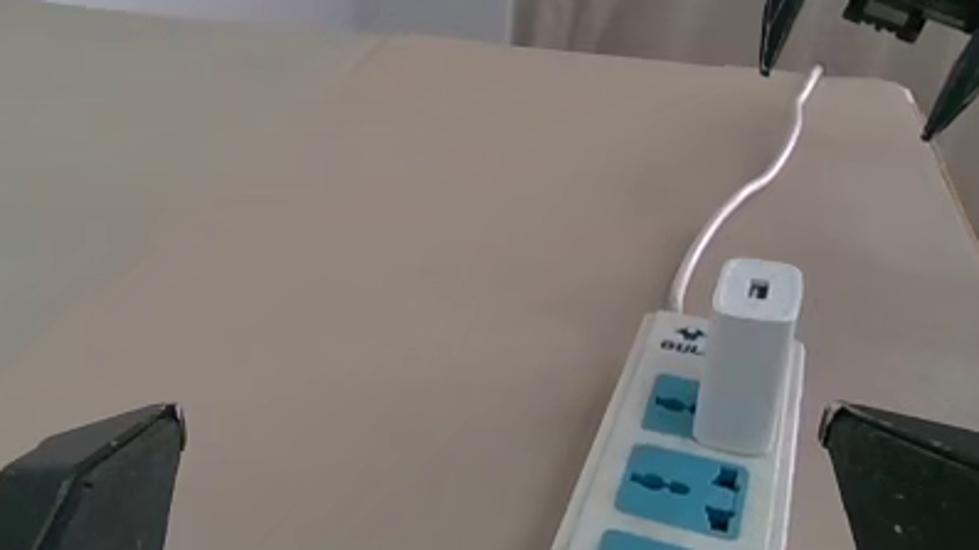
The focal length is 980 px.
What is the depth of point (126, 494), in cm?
8.7
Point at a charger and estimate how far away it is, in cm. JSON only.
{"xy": [750, 353], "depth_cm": 27.1}
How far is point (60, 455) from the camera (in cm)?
8.2
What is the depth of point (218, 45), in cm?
82.0
